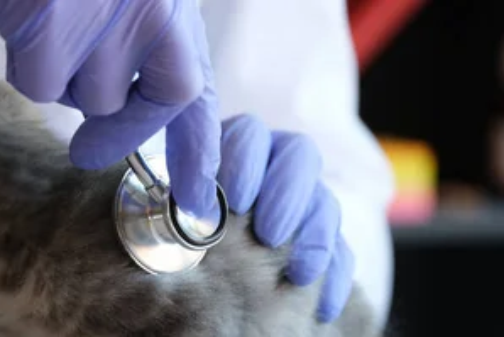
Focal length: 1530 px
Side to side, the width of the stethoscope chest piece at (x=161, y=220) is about 4.5 cm.
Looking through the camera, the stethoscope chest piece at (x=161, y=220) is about 57.9 cm away.
